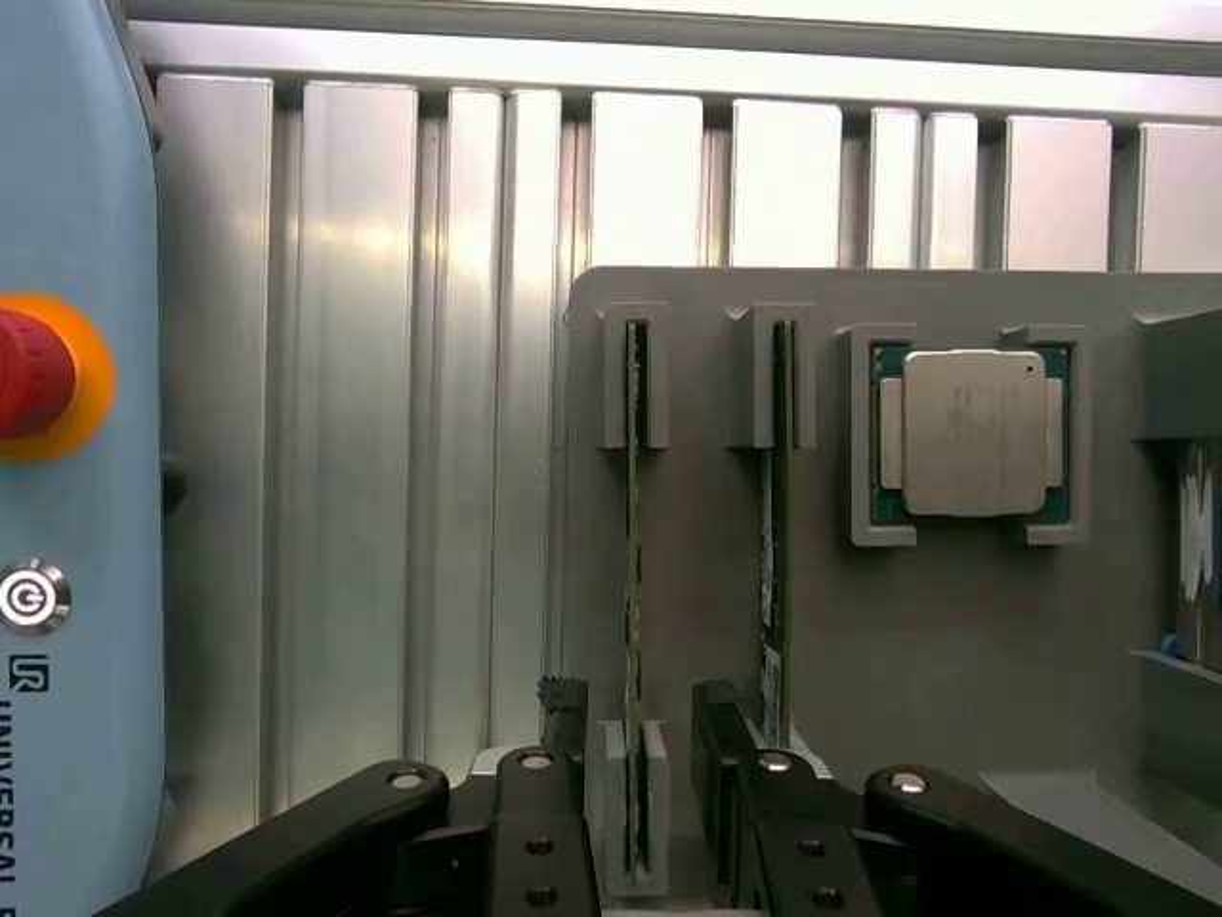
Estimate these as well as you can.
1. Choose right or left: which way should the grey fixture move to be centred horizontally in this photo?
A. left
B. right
A.
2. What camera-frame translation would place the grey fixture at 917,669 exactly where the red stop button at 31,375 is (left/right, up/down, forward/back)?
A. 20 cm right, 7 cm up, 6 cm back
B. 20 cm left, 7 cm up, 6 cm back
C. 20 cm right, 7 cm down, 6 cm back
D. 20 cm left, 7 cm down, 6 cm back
B.
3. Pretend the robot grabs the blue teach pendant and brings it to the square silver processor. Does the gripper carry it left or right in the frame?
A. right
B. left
A.
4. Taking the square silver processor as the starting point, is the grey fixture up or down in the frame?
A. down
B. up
A.
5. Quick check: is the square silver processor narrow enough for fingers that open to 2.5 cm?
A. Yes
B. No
B.
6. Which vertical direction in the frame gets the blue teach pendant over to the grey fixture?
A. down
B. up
A.
